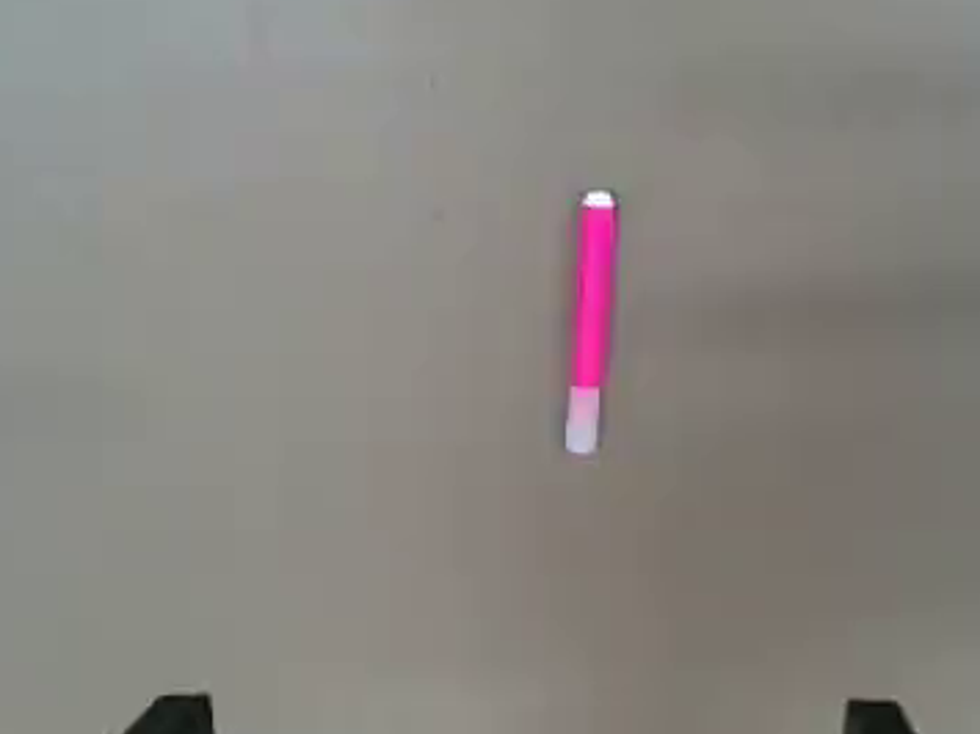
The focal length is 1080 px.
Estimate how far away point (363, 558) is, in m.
0.58
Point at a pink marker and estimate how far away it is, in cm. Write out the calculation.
Position in the image: (597, 244)
Endpoints: (583, 454), (601, 193)
Size in the image = √((601 − 583)² + (454 − 193)²) = 262 px
Real size ≈ 13.4 cm
Distance = focal length × real size / size in the image = 1080 × 13.4 / 262 = 55.2 cm
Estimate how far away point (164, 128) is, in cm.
50.7
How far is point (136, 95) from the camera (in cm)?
50.2
